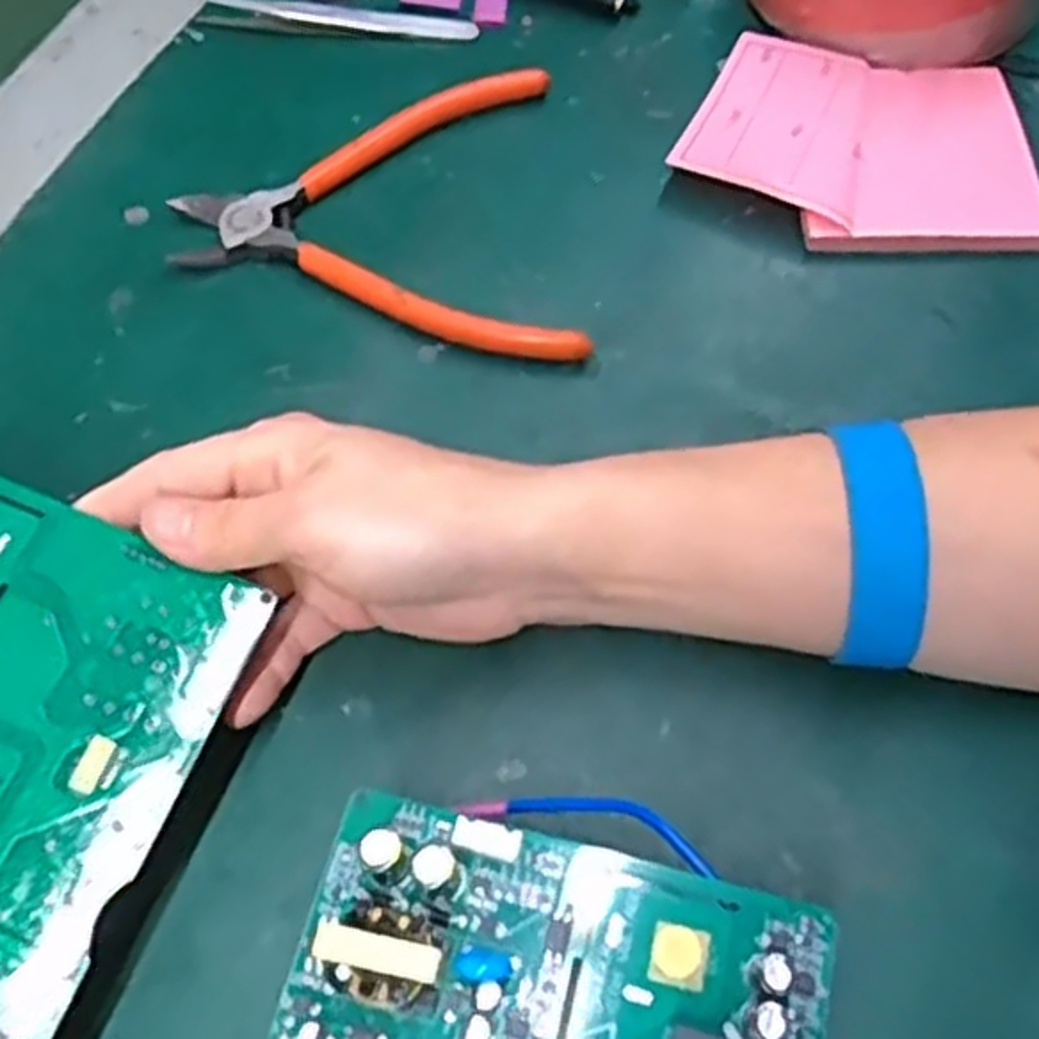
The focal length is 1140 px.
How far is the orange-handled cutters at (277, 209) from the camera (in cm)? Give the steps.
Edge pixels: (170, 201), (592, 351)
Real size ≈ 15.8 cm
Apparent size = √((592 - 170)² + (351 - 201)²) = 448 px
Depth = focal length · real size / apparent size = 1140 · 15.8 / 448 = 40.2 cm
